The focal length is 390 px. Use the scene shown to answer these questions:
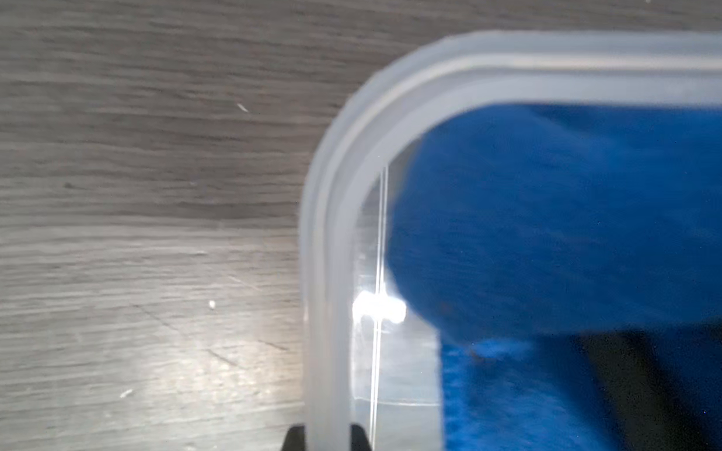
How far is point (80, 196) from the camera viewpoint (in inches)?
4.27

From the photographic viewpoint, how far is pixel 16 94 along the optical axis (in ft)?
0.320

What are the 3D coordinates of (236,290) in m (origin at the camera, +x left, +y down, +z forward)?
(0.044, 0.021, 0.131)

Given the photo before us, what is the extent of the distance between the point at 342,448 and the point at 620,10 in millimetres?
168

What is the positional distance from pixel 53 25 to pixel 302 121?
0.236ft

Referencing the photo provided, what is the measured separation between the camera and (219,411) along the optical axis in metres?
0.140

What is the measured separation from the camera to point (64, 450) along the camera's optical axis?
4.92 inches

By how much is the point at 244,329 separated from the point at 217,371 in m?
0.018

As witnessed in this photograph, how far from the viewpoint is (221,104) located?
116 millimetres

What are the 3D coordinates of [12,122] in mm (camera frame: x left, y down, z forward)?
(97, -27, 98)

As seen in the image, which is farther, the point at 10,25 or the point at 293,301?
the point at 293,301

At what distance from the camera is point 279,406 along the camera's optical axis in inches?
5.83

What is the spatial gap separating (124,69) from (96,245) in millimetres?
50

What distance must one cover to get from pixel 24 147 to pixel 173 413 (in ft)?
0.313

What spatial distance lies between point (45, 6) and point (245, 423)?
14.1cm

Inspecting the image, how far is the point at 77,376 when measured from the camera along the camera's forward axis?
0.120m

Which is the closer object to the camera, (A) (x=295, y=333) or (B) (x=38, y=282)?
(B) (x=38, y=282)

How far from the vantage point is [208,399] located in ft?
0.452

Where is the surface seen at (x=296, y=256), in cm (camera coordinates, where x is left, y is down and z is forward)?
(2.3, 1.0, 13.6)

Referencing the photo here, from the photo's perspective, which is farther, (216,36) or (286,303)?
(286,303)

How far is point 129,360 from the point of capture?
12.5cm
